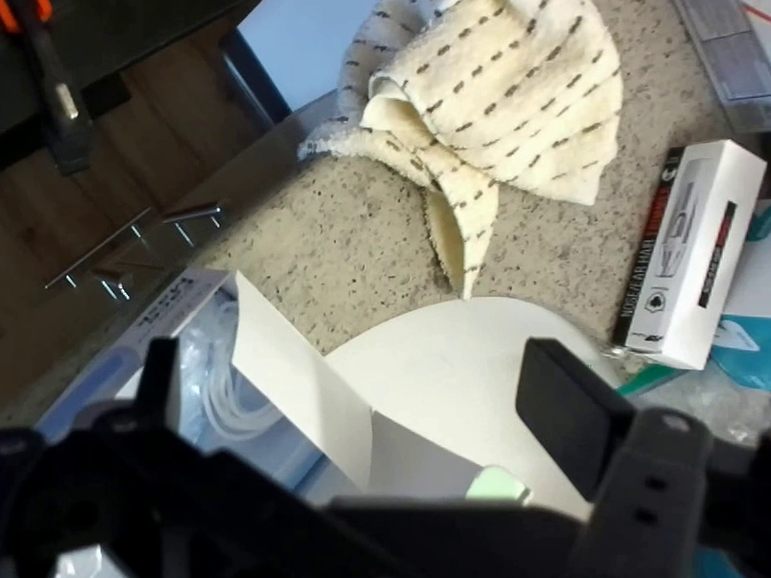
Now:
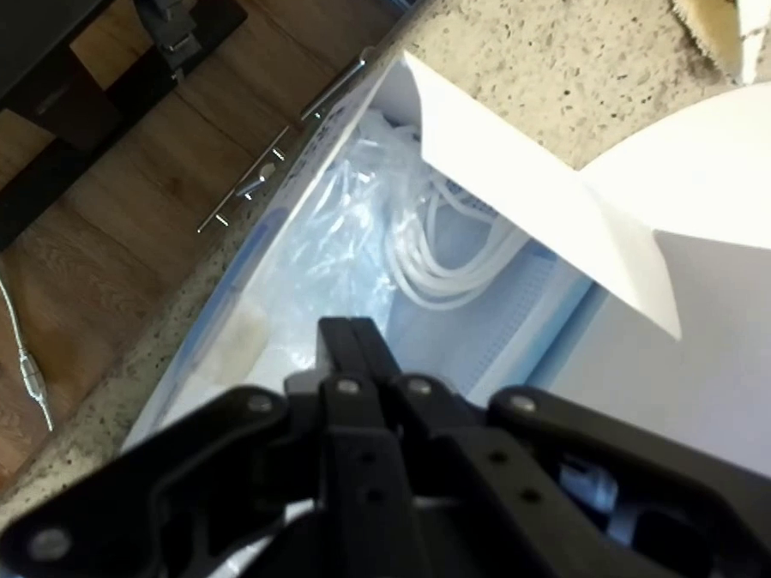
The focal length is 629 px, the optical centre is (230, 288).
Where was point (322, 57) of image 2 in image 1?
[190, 146]
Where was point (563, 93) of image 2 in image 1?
[352, 280]
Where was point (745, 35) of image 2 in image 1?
[467, 270]
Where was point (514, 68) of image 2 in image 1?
[321, 256]
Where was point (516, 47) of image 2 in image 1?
[325, 242]
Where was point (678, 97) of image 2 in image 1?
[425, 297]
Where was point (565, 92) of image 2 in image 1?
[353, 280]
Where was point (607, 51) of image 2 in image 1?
[384, 257]
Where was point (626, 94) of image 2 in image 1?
[392, 289]
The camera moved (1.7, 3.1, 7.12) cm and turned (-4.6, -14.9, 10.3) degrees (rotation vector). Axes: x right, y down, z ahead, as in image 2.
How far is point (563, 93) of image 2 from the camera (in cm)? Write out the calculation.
Same point in image 1: (352, 280)
Lens distortion: small
With the camera's turn undone = (352, 280) rotated by (4.6, 14.9, -10.3) degrees = (527, 187)
Disparity in y = 187 - 93 = 94 px
Pixels from centre = 187 - 288 = -101 px
Depth = (focal length * move down - pixels from centre * move ahead) / disparity = (629 * 3.1 - (-101) * 7.12) / 94 = (1949.9 - (-719.12)) / 94 = 2669.02 / 94 = 28.4 cm
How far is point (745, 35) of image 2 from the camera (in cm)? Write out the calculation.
Same point in image 1: (467, 270)
Lens distortion: small
With the camera's turn undone = (467, 270) rotated by (4.6, 14.9, -10.3) degrees = (668, 147)
Disparity in y = 147 - 35 = 112 px
Pixels from centre = 147 - 288 = -141 px
Depth = (focal length * move down - pixels from centre * move ahead) / disparity = (629 * 3.1 - (-141) * 7.12) / 112 = (1949.9 - (-1003.92)) / 112 = 2953.82 / 112 = 26.4 cm
